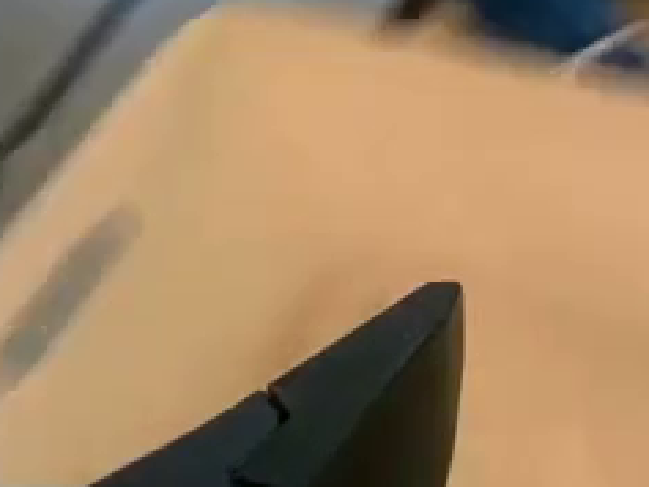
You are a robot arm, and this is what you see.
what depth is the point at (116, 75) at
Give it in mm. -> Approximately 2098 mm.
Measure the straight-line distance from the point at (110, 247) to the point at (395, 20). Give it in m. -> Approximately 0.343 m.
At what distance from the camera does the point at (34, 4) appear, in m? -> Approximately 2.325 m.
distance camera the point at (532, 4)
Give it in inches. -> Approximately 23.0 in.
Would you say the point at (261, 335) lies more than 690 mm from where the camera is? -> No.
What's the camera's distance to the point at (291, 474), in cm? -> Approximately 6.5 cm.
